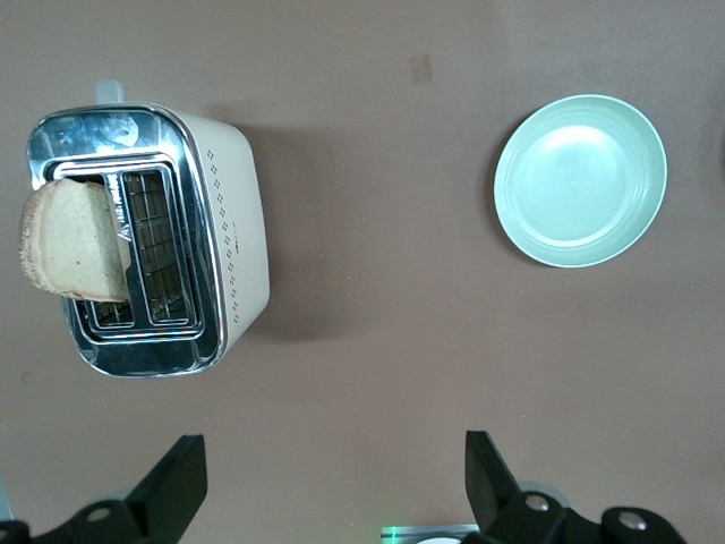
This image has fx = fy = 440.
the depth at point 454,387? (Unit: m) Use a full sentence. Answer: Point 454,387 appears at a camera distance of 0.608 metres.
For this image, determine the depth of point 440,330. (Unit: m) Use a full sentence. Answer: Measured from the camera, point 440,330 is 0.589 metres away.
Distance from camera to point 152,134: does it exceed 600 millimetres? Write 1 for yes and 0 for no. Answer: 0
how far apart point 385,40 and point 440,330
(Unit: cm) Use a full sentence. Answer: The distance from point 385,40 to point 440,330 is 36.3 centimetres.
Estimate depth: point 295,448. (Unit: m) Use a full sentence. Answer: The range from the camera to point 295,448 is 0.644 metres.
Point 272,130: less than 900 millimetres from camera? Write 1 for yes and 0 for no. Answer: 1
